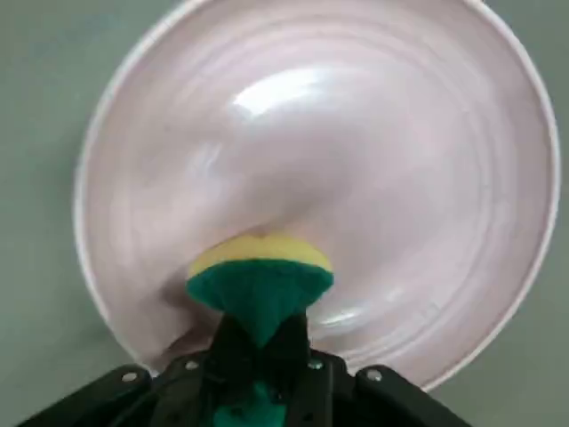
From the camera's viewpoint, is the spot at x=224, y=307 closer in than the spot at x=273, y=185? Answer in JSON.
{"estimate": true}
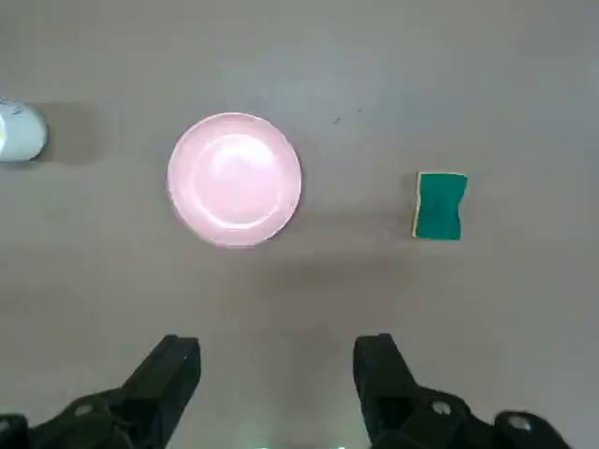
From the camera's viewpoint, is the spot at x=330, y=94 closer in than the spot at x=223, y=350? Answer in JSON.
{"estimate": true}
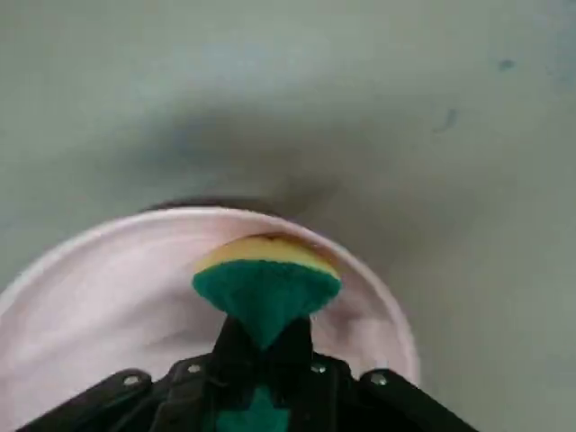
From the camera's viewpoint, is the spot at x=292, y=112 closer in than the spot at x=115, y=393? Answer in JSON.
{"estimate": false}
